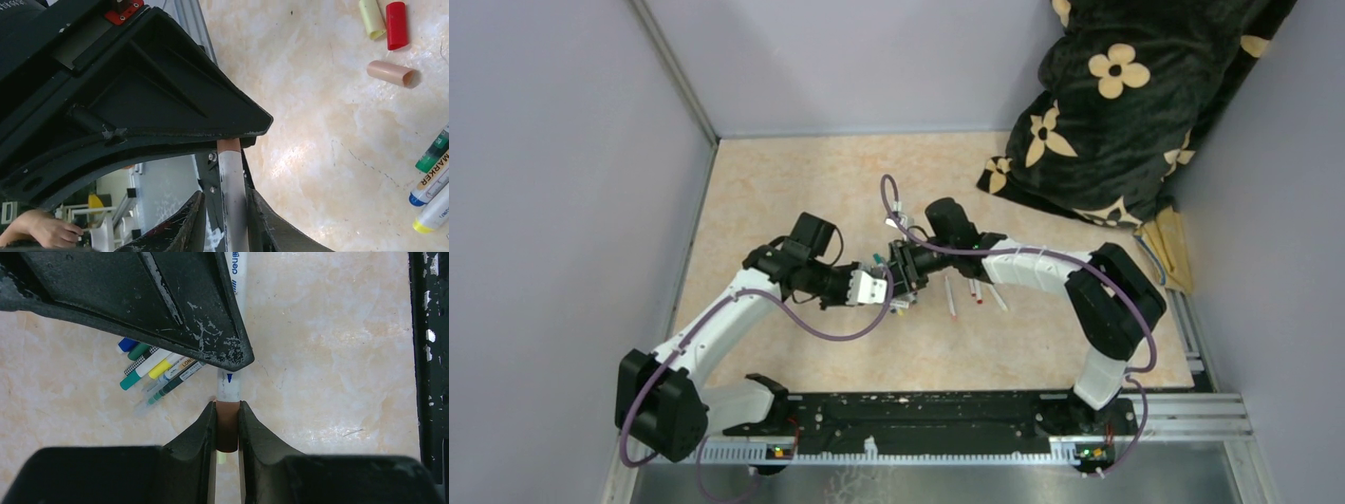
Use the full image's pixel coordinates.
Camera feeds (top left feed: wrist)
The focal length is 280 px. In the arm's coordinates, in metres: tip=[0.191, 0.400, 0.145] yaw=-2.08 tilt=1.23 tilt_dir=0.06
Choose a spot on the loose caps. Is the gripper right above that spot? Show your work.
Loose caps: pixel (390, 72)
Where the gripper would land: (226, 196)
Gap right in the picture ≈ 0.028 m
Gap up in the picture ≈ 0.083 m
Picture right, in the arm's axes = (cos(yaw), sin(yaw)) = (cos(-2.08), sin(-2.08)) = (-0.487, -0.873)
Picture up, in the arm's axes = (-sin(yaw), cos(yaw)) = (0.873, -0.487)
Move = gap right * picture right + gap up * picture up = 0.028 * (-0.487, -0.873) + 0.083 * (0.873, -0.487) = (0.059, -0.065) m
Target = tip + move = (0.191, 0.400) + (0.059, -0.065) = (0.250, 0.335) m
Length of the move = sqrt(0.059^2 + (-0.065)^2) = 0.088 m
Lined up (within 0.02 m)? 0.088 >= 0.02, so no
